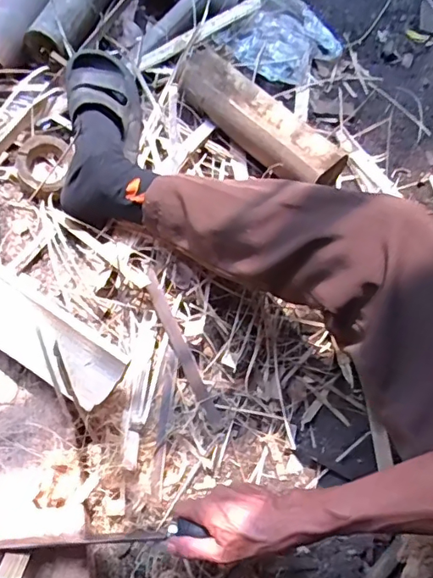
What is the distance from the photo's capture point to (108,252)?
27.52 inches

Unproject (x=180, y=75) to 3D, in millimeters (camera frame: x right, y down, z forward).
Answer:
(-57, -323, 793)

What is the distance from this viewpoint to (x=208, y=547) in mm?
495

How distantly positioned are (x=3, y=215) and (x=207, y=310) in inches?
13.47

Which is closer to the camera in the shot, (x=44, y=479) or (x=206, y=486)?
(x=44, y=479)

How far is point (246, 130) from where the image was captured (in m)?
0.780

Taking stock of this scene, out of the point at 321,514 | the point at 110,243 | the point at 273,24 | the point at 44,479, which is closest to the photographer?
the point at 321,514

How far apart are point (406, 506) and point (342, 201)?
288mm

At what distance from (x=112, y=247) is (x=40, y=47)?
14.24 inches

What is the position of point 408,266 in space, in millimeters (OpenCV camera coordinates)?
(171, -19, 463)

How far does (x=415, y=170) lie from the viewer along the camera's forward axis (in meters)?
0.855

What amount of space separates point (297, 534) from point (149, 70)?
741mm

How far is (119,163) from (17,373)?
1.004 feet

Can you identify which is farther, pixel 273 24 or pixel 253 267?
pixel 273 24

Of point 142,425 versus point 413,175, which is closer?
point 142,425

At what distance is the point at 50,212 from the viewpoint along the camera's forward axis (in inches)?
29.29

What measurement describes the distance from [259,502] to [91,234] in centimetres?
43.1

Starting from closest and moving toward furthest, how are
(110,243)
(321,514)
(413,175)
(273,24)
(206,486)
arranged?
(321,514) < (206,486) < (110,243) < (413,175) < (273,24)

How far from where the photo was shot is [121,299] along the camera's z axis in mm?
711

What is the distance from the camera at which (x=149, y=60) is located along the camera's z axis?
0.822m

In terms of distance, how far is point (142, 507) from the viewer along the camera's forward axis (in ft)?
1.927

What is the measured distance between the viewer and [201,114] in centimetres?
82.1

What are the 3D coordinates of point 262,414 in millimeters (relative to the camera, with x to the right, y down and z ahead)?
(60, 168, 671)
